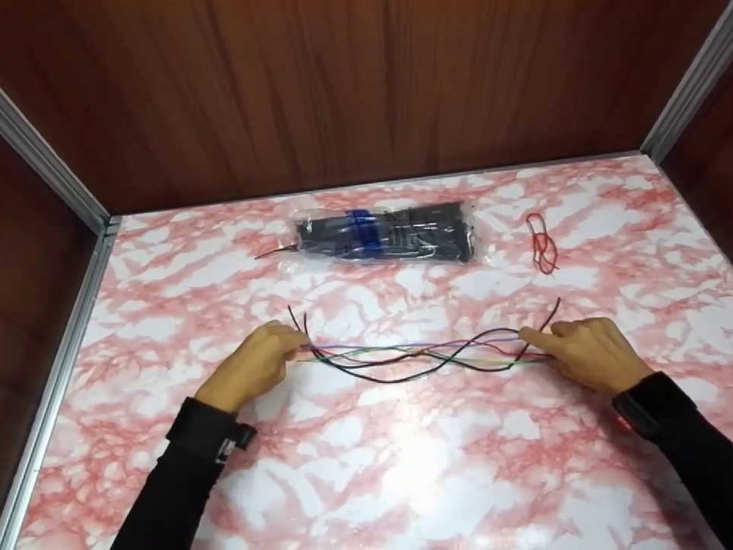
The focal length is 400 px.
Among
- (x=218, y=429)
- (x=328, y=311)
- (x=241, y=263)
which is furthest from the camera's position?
(x=241, y=263)

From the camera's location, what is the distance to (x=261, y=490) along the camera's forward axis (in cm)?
53.2

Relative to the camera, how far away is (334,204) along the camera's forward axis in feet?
2.682

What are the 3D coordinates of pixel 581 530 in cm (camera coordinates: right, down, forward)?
(25.9, 30.9, 49.0)

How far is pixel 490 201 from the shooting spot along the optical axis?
796 mm

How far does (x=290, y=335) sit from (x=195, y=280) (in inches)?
12.18

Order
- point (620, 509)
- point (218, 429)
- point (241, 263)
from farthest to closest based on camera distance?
point (241, 263) → point (620, 509) → point (218, 429)

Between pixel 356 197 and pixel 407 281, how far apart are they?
0.749 ft

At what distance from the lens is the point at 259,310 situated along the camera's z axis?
0.686 meters

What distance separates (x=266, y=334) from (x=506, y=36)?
0.605 metres

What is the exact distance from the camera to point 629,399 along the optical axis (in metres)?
0.488

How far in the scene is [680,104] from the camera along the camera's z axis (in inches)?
30.93

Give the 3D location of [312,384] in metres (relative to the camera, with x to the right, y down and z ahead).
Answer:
(-0.083, 0.166, 0.607)

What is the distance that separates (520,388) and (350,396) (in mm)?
248

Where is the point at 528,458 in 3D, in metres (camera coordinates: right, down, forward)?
(0.214, 0.242, 0.536)

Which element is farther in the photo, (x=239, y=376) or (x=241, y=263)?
(x=241, y=263)

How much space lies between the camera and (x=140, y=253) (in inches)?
30.59

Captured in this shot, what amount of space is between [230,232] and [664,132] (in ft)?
2.964

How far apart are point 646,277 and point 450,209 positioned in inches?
13.57

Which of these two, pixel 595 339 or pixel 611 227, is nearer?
pixel 595 339

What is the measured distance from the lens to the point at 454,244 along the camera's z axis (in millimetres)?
709

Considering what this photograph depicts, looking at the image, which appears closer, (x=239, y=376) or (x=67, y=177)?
(x=239, y=376)

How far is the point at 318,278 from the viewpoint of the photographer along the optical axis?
2.352 feet
